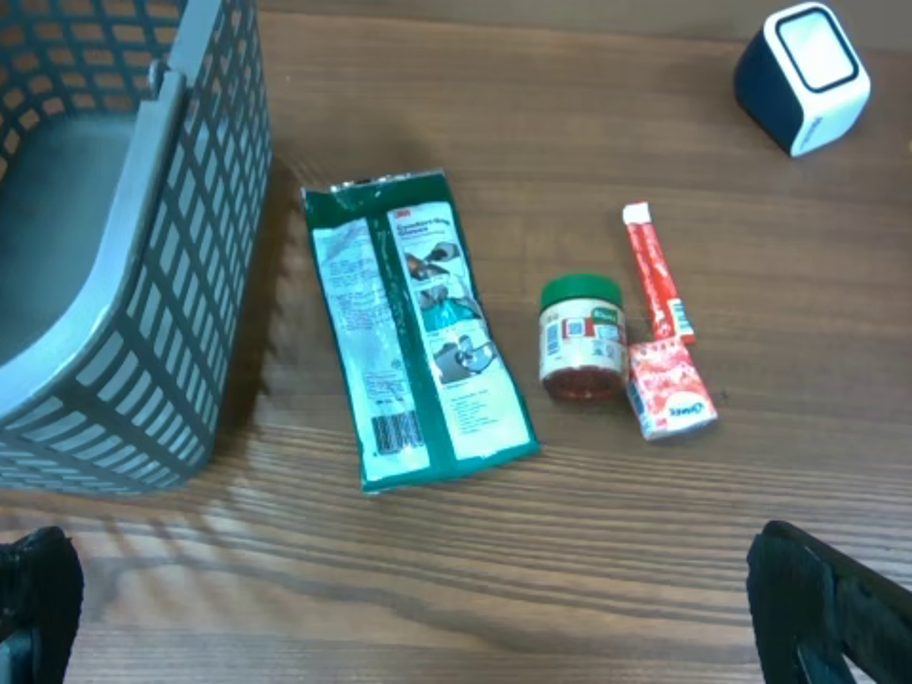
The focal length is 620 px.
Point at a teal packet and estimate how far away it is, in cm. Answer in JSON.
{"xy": [434, 396], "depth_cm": 48.8}
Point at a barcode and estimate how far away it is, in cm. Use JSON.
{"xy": [396, 428], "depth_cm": 47.5}
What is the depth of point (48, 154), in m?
0.57
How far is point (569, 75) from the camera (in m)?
0.68
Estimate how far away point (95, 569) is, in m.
0.09
